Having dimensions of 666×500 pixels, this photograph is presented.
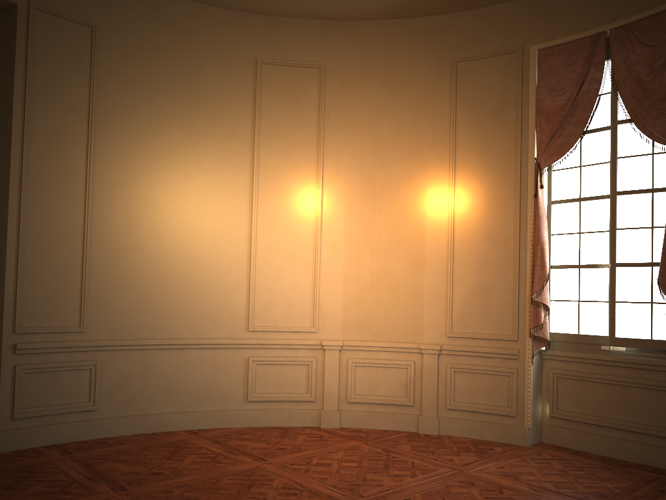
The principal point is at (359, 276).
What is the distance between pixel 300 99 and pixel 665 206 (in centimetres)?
363

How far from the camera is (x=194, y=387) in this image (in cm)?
571

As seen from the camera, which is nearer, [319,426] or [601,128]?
[601,128]

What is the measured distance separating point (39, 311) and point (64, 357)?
1.52ft

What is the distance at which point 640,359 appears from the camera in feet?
16.0

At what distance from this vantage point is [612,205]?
5.01 m

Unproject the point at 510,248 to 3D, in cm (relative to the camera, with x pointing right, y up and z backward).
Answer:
(144, 27, -552)

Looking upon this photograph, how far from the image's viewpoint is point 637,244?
490 cm

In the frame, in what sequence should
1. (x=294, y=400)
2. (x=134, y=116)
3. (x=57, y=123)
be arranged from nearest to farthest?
(x=57, y=123) < (x=134, y=116) < (x=294, y=400)

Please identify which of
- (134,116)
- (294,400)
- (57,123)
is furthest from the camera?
(294,400)

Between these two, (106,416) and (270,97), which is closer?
(106,416)

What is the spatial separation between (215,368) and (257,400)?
1.73 ft

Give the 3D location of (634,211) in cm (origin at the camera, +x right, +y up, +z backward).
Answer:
(235, 56, -493)

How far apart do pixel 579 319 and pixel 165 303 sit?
12.9 feet

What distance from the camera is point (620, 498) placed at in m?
3.99

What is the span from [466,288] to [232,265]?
237 centimetres

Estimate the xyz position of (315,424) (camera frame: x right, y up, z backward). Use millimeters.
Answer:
(-450, -1512, -5918)

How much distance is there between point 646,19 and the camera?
4810 millimetres

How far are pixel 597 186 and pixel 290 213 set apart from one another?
2984mm

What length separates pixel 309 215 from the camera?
602 centimetres

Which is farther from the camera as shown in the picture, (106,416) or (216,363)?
(216,363)

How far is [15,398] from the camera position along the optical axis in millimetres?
4786

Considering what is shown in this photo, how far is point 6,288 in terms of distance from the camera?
476cm
